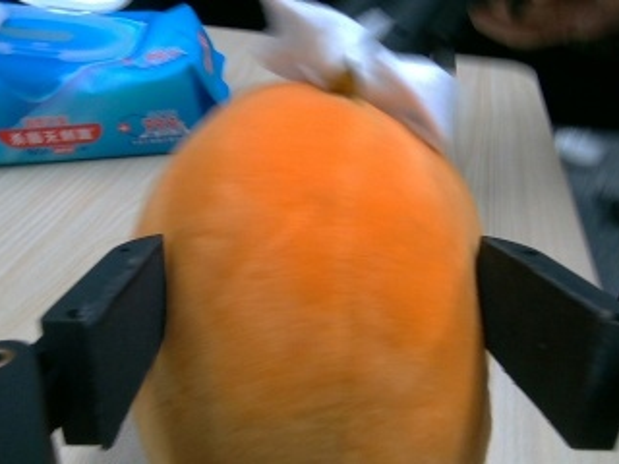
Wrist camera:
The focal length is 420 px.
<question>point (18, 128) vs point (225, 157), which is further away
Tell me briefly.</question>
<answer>I think point (18, 128).</answer>
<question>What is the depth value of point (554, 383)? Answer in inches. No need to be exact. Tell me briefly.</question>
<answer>It's roughly 3 inches from the lens.</answer>
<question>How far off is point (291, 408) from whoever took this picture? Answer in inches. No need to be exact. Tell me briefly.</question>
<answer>3 inches or so.</answer>
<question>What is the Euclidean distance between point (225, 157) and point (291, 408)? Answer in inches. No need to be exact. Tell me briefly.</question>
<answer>Around 2 inches, point to point.</answer>
